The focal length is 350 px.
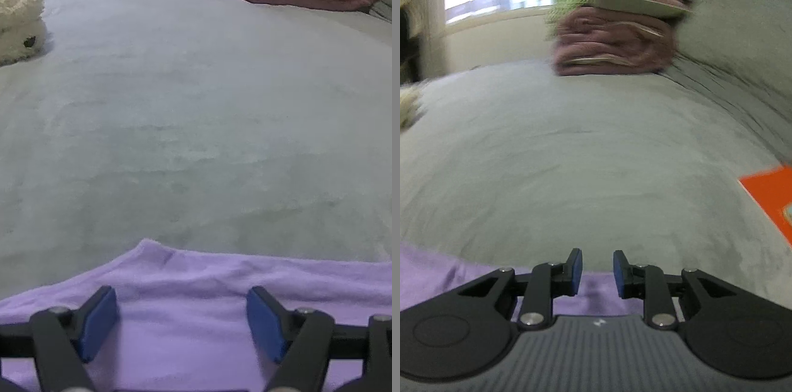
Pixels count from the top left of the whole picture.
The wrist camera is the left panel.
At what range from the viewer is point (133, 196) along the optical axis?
0.713ft

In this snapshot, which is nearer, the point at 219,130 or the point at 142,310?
the point at 142,310

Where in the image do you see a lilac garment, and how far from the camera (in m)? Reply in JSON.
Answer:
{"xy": [350, 293], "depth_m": 0.166}

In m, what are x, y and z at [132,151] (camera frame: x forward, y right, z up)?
(0.254, -0.046, 0.032)

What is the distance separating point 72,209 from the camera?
20.4 centimetres

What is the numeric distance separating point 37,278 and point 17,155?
12.1cm

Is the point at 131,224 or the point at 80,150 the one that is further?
the point at 80,150

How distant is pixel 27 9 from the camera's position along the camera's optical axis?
0.378 metres

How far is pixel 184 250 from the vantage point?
18.3cm

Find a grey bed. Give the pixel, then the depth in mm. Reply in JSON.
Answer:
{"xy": [184, 141], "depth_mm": 269}

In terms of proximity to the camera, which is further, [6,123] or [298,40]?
[298,40]

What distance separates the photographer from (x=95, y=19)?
22.30 inches

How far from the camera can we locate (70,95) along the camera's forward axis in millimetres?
320

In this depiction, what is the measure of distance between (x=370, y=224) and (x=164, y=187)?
136mm

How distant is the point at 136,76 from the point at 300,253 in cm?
26.2

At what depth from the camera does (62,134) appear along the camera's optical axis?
0.876ft

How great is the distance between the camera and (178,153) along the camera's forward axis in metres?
0.256

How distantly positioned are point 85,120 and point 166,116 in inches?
2.70

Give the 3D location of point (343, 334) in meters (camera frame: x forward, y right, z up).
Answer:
(0.088, 0.042, -0.038)
